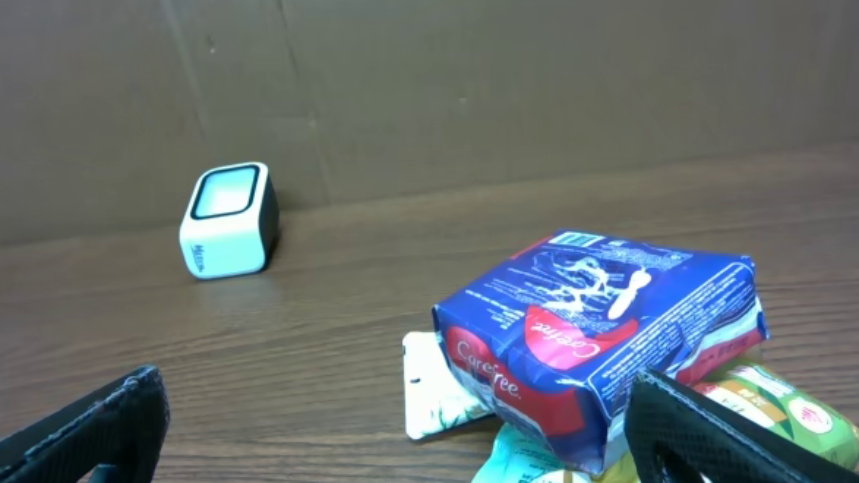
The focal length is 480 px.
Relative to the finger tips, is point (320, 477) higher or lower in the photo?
Lower.
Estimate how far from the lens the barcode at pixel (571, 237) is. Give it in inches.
11.7
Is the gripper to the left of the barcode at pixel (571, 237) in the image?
Yes.
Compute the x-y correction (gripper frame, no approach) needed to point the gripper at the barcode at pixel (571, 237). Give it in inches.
4.3 to the right, 2.5 down
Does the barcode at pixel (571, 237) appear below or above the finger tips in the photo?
Above.
